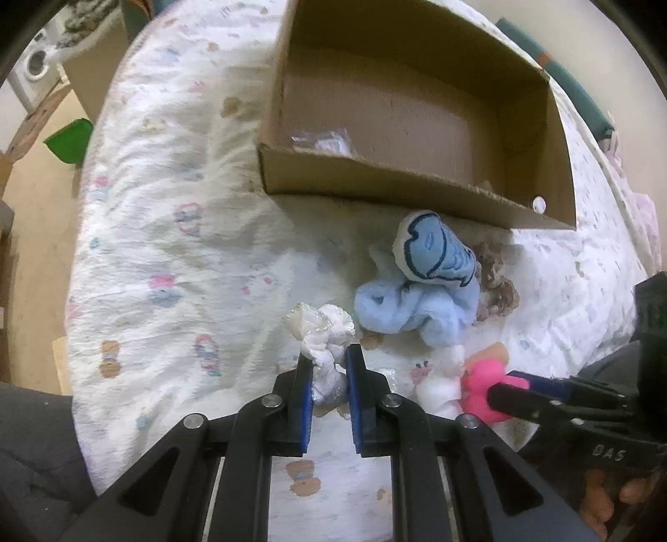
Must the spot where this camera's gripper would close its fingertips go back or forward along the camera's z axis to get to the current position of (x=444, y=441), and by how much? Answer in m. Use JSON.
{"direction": "back", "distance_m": 0.068}

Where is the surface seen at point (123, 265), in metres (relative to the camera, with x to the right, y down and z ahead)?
(-0.148, -0.013, 0.140)

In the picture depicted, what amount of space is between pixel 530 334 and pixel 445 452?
216 mm

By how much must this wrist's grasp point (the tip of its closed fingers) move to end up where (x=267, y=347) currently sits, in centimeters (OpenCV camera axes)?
(-4.0, 0.6, 2.7)

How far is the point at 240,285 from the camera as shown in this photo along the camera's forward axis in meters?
0.161

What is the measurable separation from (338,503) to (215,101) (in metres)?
0.353

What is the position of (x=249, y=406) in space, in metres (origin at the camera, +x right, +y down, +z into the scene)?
(-0.026, 0.040, 0.074)

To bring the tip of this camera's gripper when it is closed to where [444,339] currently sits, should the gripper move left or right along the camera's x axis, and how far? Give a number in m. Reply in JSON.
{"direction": "right", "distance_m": 0.077}

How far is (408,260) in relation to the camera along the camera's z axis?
0.143 metres

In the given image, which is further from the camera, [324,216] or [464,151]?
[464,151]

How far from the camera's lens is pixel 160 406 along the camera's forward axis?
13.1cm

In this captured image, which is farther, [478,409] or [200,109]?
[200,109]

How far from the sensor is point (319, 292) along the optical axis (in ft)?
0.574

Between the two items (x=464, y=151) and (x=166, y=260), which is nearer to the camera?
(x=166, y=260)

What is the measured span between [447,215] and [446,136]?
0.094m

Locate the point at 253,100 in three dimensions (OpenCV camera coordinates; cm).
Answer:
(-7.6, -18.2, 20.0)

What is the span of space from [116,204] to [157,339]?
116mm

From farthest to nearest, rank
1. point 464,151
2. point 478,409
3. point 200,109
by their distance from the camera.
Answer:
point 464,151, point 200,109, point 478,409

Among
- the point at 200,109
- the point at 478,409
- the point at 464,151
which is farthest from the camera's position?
the point at 464,151

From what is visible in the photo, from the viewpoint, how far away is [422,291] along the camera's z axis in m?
0.157

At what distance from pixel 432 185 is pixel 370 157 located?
0.317 feet

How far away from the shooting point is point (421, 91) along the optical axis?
209mm

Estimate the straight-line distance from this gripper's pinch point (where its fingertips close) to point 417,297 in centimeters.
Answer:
6.7

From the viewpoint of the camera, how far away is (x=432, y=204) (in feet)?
0.603

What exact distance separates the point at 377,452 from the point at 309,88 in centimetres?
26.4

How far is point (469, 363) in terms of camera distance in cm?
17.5

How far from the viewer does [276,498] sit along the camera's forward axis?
0.391 feet
